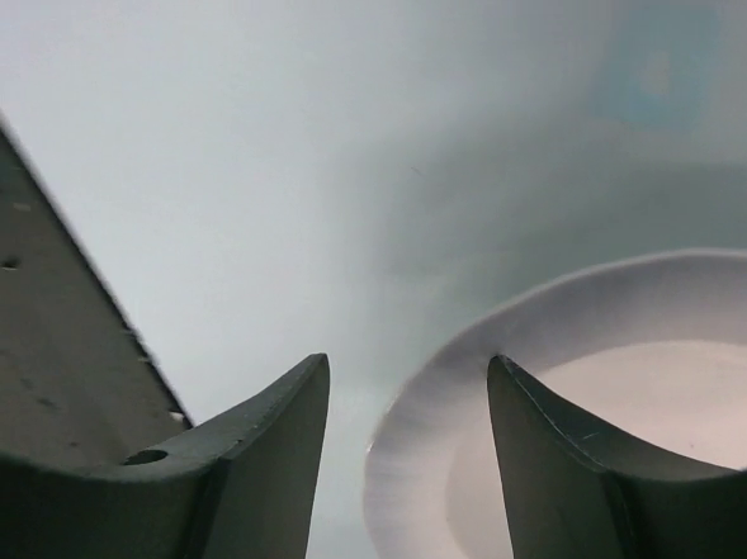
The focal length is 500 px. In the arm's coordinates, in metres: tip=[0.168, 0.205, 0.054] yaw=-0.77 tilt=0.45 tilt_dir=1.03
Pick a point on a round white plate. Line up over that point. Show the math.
Round white plate: at (682, 347)
Spot straight below the gripper: (416, 297)
Offset right in the picture ≈ 0.090 m
Offset up in the picture ≈ -0.006 m
Picture right, in the arm's axes = (cos(yaw), sin(yaw)) = (cos(-0.77), sin(-0.77)) = (0.718, -0.696)
Picture up, in the arm's axes = (-sin(yaw), cos(yaw)) = (0.696, 0.718)
Move = offset right × picture right + offset up × picture up = 0.090 × (0.718, -0.696) + (-0.006) × (0.696, 0.718) = (0.060, -0.067) m
Target = tip + move = (0.168, 0.205) + (0.060, -0.067) = (0.228, 0.138) m
Distance to move = √(0.060² + (-0.067)²) = 0.090 m
Lined up to begin with (within 0.02 m)? 0.090 ≥ 0.02, so no
